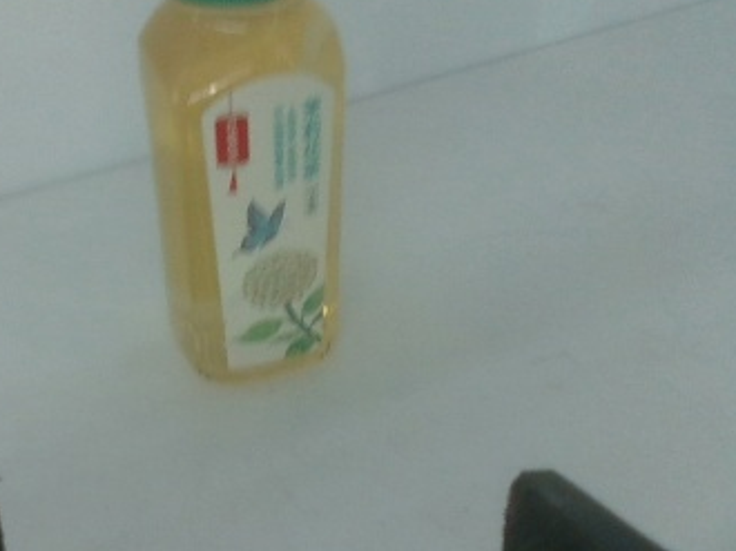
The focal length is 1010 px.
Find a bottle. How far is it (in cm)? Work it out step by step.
Position in the image: (244, 61)
Opposite edges: (152, 141), (341, 124)
Span in pixels = √((341 - 152)² + (141 - 124)²) = 190 px
Physical span ≈ 6.1 cm
Distance = focal length × physical span / span in pixels = 1010 × 6.1 / 190 = 32.4 cm
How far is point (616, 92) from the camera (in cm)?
53.3
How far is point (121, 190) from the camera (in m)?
0.492
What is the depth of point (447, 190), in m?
0.475
